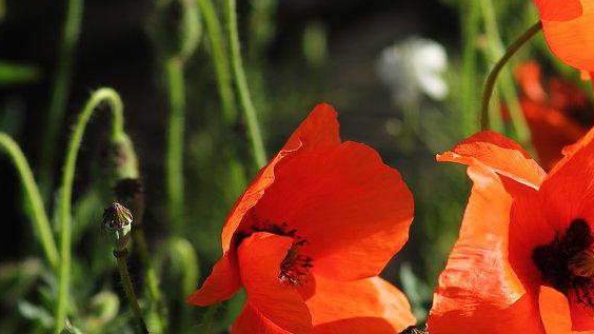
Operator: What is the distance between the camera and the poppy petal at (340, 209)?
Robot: Its depth is about 42.7 cm.
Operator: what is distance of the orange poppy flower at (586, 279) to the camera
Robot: That's 42.7 cm.
